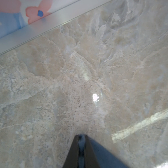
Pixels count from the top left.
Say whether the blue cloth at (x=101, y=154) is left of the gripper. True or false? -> false
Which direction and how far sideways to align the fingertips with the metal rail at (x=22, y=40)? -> For the metal rail at (x=22, y=40): 7.4 centimetres to the left.
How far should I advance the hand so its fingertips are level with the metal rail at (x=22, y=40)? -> 6.6 centimetres forward.
